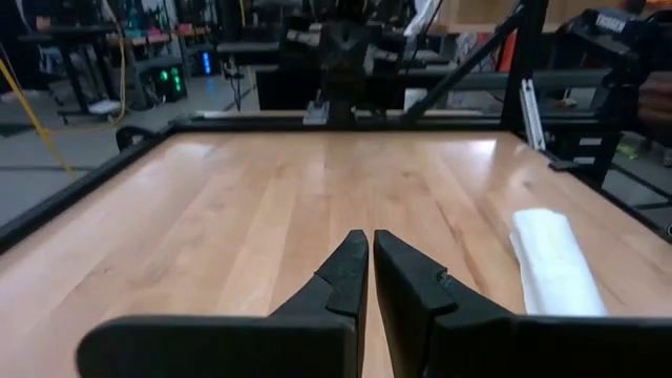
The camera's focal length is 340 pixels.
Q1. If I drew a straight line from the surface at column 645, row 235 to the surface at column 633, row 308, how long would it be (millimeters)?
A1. They're about 142 mm apart.

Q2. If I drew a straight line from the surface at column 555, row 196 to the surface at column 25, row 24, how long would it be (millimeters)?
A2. They're about 5336 mm apart.

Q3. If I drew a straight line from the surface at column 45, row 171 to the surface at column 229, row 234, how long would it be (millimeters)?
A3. They're about 3163 mm apart.

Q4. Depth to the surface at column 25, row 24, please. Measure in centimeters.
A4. It's roughly 374.6 cm from the lens.

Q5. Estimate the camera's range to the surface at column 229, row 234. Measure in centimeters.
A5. Roughly 39.6 cm.

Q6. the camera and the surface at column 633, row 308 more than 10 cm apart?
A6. yes

